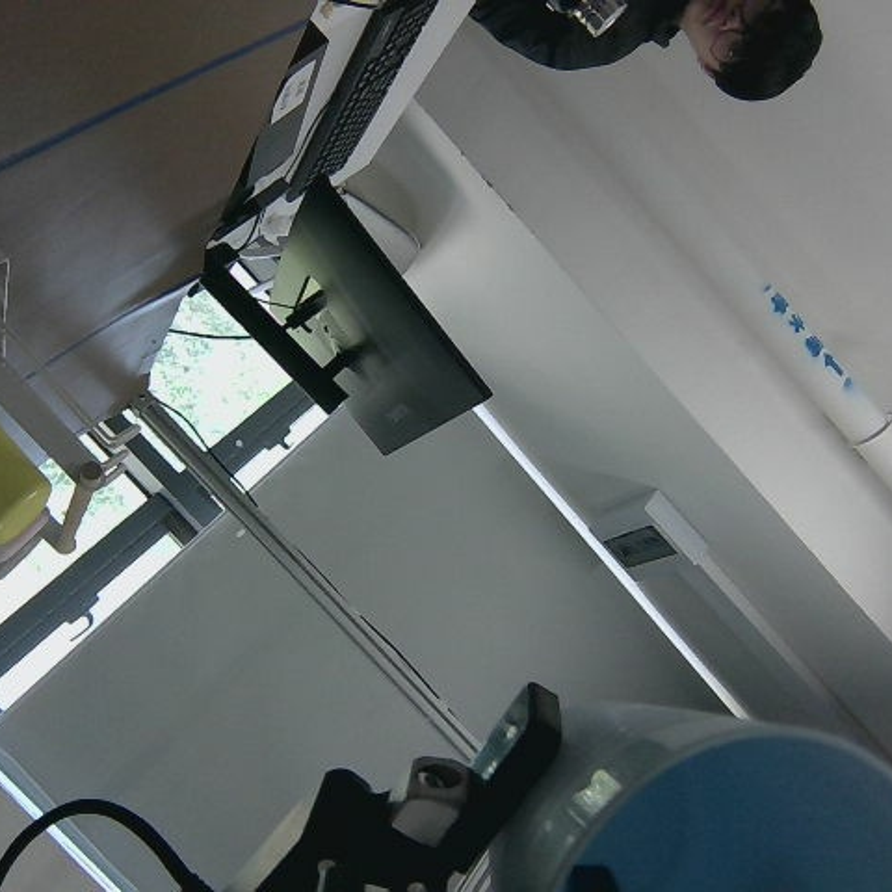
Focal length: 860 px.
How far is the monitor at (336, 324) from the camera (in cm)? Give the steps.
Actual span: about 31.3 cm
Opposite edges: (281, 253), (421, 434)
Span in pixels = sqrt((421 - 281)^2 + (434 - 253)^2) = 229 px
Distance from the camera = focal length * actual span / span in pixels = 860 * 31.3 / 229 = 117.5 cm
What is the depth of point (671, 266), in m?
2.45
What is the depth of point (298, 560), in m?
1.35
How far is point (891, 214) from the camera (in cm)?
240.4
